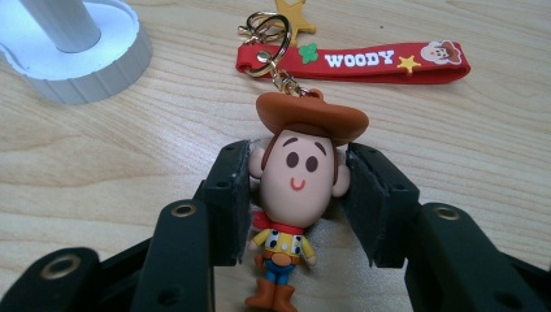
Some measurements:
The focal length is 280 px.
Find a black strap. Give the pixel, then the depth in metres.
not visible
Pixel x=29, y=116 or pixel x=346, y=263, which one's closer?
pixel x=346, y=263
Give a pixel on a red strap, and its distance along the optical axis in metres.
x=354, y=61, 0.136 m
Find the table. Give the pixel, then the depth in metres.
x=487, y=161, 0.121 m
